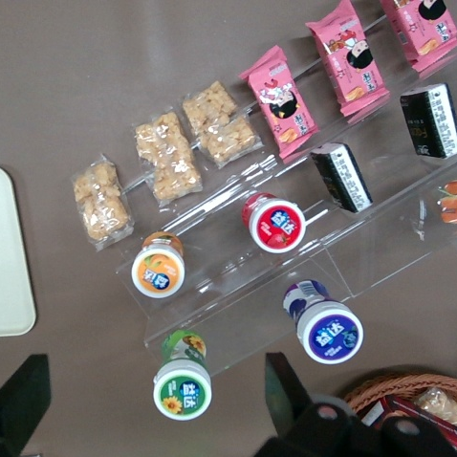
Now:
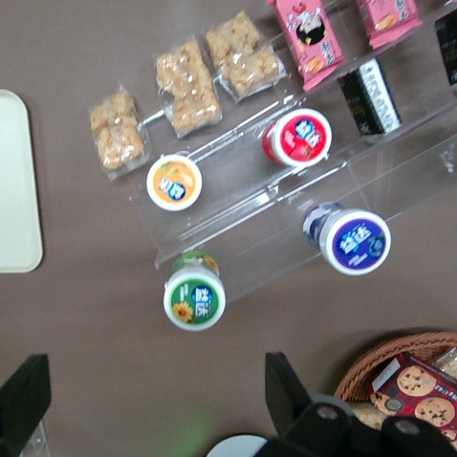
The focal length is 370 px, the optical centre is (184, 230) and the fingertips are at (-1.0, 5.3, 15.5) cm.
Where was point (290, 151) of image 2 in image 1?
[267, 239]
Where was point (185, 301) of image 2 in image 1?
[174, 395]
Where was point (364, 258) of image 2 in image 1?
[339, 350]
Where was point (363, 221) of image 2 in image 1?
[336, 317]
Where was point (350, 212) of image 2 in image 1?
[324, 309]
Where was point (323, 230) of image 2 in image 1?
[300, 322]
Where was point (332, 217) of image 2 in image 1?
[308, 310]
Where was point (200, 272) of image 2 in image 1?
[186, 368]
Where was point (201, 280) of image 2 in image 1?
[187, 376]
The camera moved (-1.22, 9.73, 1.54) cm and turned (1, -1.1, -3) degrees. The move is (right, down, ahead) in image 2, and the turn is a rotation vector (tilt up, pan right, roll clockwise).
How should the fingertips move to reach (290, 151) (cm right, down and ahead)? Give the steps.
In image 1: (267, 239)
Lens distortion: small
Without the rotation = (267, 239) rotated by (-1, 1.1, 3) degrees = (274, 250)
Disparity in y = 250 - 151 = 99 px
Pixels from centre = 250 - 230 = 20 px
Depth = (focal length * move down - pixels from centre * move ahead) / disparity = (370 * 9.73 - 20 * 1.54) / 99 = (3600.1 - 30.8) / 99 = 3569.3 / 99 = 36.1 cm
Right of the camera = (x - centre x) * depth / focal length = (290 - 184) * 36.1 / 370 = 10.3 cm
Down from the camera = (y - centre y) * depth / focal length = (151 - 230) * 36.1 / 370 = -7.7 cm
From the fingertips = (right, down, depth) - fingertips = (10.3, -7.7, 36.1) - (-1.0, 5.3, 15.5) = (11.3, -13.0, 20.6) cm
Between the fingers? no
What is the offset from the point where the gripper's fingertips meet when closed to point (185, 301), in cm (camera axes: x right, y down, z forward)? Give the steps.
In image 1: (174, 395)
Lens distortion: small
Without the rotation = (174, 395) rotated by (-1, 1.1, 3) degrees = (172, 402)
Disparity in y = 402 - 301 = 101 px
Pixels from centre = 402 - 230 = 172 px
Depth = (focal length * move down - pixels from centre * move ahead) / disparity = (370 * 9.73 - 172 * 1.54) / 101 = (3600.1 - 264.88) / 101 = 3335.22 / 101 = 33.0 cm
Right of the camera = (x - centre x) * depth / focal length = (185 - 184) * 33.0 / 370 = 0.1 cm
Down from the camera = (y - centre y) * depth / focal length = (301 - 230) * 33.0 / 370 = 6.3 cm
From the fingertips = (right, down, depth) - fingertips = (0.1, 6.3, 33.0) - (-1.0, 5.3, 15.5) = (1.1, 1.0, 17.5) cm
Between the fingers? no
